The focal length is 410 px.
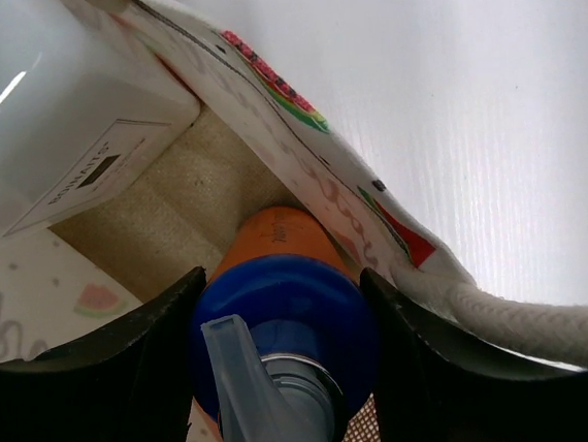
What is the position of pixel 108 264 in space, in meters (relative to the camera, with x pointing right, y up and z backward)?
(-0.106, -0.025, -0.231)

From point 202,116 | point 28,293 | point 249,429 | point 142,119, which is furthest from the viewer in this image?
point 202,116

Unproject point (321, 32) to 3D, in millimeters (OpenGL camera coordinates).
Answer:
(15, 104, -222)

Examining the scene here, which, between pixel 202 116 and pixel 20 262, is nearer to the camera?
pixel 20 262

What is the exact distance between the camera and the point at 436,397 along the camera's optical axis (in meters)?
0.070

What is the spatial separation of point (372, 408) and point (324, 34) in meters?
0.233

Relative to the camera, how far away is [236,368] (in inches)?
2.94

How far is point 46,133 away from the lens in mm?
77

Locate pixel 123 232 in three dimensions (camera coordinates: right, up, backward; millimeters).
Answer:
(-97, -7, -230)

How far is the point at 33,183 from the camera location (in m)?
0.091

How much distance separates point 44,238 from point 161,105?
121 millimetres

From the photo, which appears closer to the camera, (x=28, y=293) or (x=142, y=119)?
(x=142, y=119)

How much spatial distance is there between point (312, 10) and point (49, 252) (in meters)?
0.187

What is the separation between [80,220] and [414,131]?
197 millimetres

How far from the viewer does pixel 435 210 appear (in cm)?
24.7

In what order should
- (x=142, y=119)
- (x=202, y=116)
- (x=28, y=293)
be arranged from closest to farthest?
(x=142, y=119) < (x=28, y=293) < (x=202, y=116)

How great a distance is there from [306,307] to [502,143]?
0.200 metres

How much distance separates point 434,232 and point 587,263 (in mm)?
110

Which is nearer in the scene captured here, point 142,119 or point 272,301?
point 272,301

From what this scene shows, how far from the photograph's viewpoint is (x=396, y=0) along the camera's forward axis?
223mm

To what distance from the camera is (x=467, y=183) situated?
9.69 inches

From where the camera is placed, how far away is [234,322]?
0.086 meters

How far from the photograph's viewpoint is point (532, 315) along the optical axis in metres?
0.069
